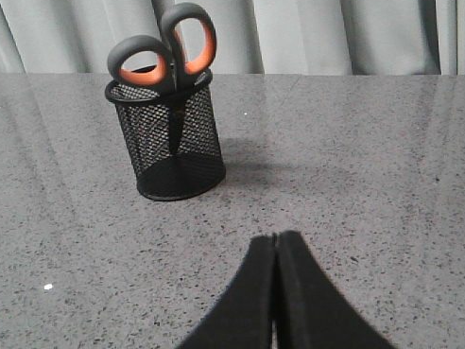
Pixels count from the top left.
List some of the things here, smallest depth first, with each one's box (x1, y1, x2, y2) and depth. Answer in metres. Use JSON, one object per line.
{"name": "black and orange scissors", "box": [107, 3, 216, 96], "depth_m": 0.343}
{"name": "black mesh pen holder", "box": [105, 70, 225, 201], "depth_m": 0.382}

